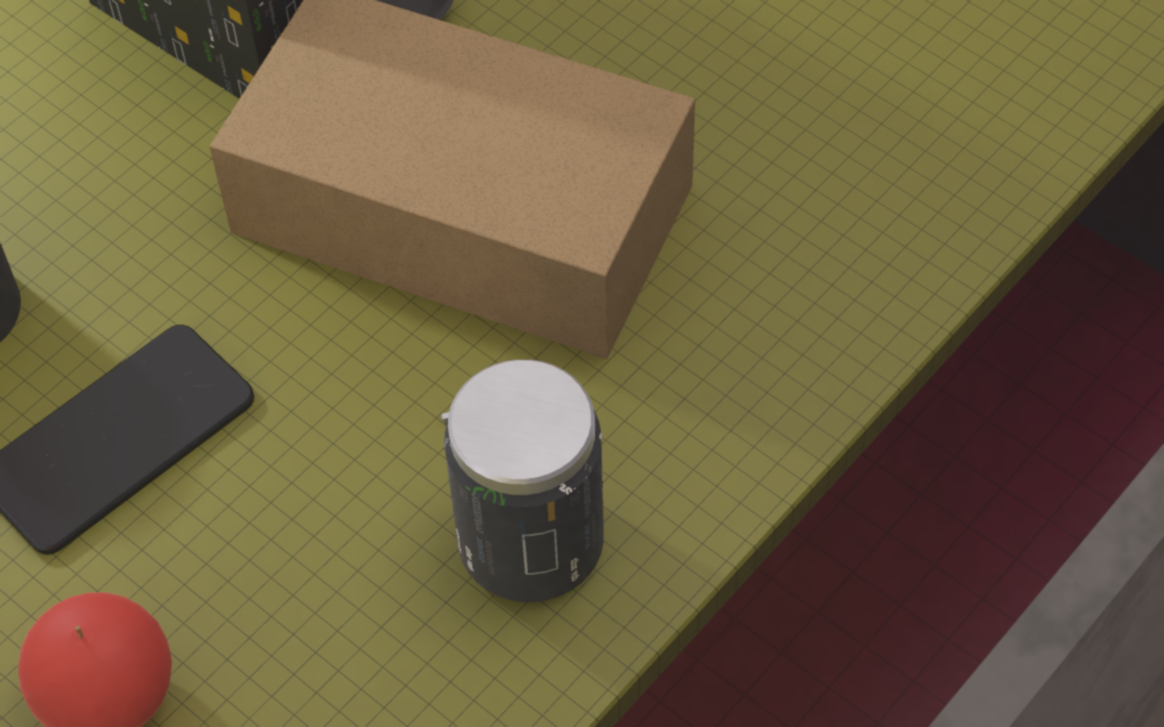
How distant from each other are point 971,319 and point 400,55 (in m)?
0.386

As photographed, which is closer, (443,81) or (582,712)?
(582,712)

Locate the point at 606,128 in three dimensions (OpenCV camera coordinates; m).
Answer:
(0.014, -0.140, 1.362)

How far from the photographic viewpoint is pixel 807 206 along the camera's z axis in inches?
56.56

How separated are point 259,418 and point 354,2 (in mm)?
271

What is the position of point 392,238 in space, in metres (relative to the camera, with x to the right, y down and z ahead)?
(-0.113, -0.075, 1.362)

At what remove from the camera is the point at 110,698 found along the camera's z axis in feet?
3.916

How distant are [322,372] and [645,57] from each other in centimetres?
31.6

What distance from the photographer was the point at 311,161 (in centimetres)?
135.3

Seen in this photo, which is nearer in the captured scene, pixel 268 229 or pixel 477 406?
pixel 477 406

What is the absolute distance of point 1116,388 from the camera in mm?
2133

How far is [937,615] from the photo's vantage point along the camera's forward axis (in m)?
2.007

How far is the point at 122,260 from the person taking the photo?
4.673ft

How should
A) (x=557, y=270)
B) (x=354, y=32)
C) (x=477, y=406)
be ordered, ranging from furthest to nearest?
(x=354, y=32), (x=557, y=270), (x=477, y=406)

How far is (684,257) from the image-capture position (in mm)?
1417

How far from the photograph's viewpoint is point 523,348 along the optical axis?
1.382m

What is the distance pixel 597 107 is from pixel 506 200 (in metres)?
0.087
